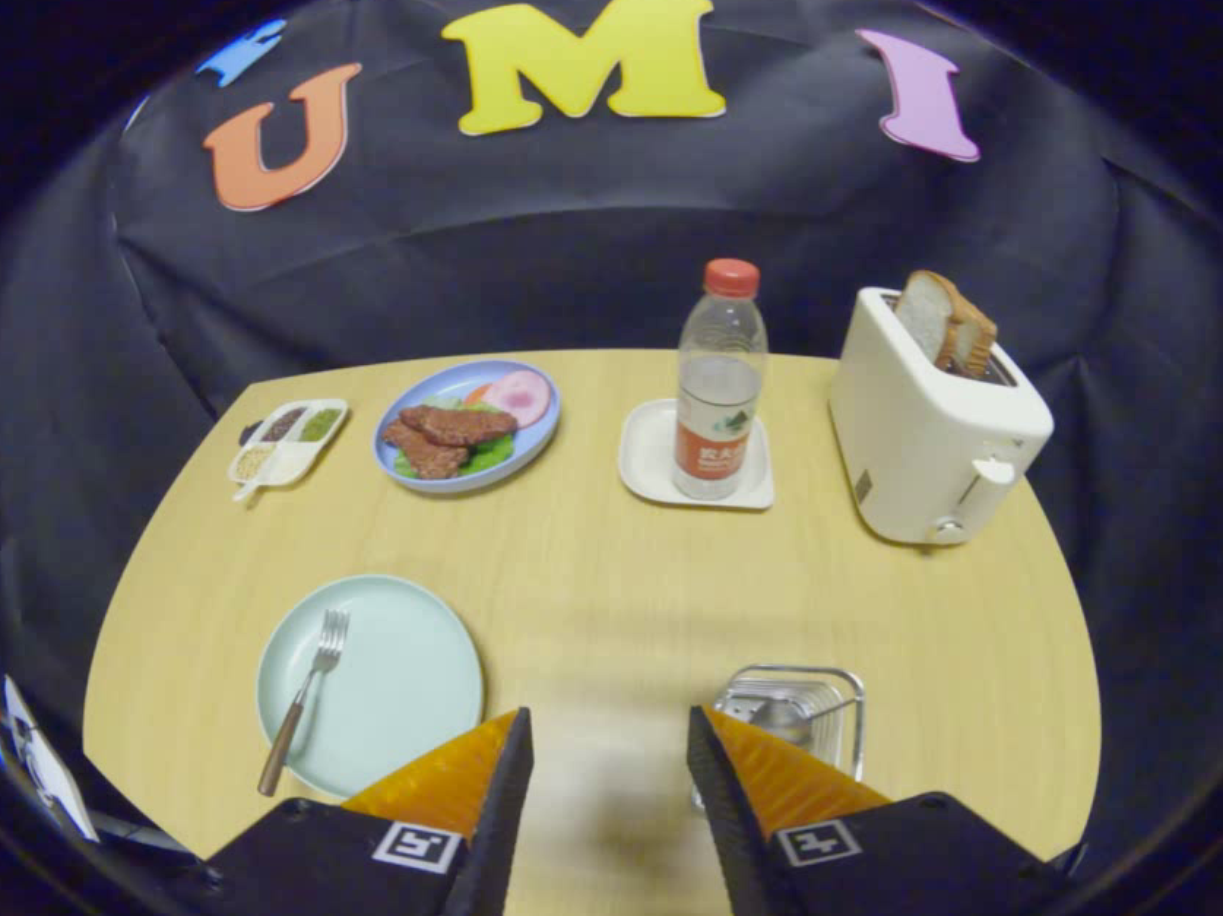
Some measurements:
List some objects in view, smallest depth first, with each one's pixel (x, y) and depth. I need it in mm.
- bread slice: [959, 338], 268 mm
- clear plastic bottle: [724, 339], 271 mm
- white toaster: [930, 453], 273 mm
- light blue plate: [406, 680], 317 mm
- fork: [333, 633], 340 mm
- brown meat steak: [430, 460], 433 mm
- white square plate: [646, 460], 445 mm
- brown meat steak: [443, 427], 454 mm
- blue plate: [456, 382], 540 mm

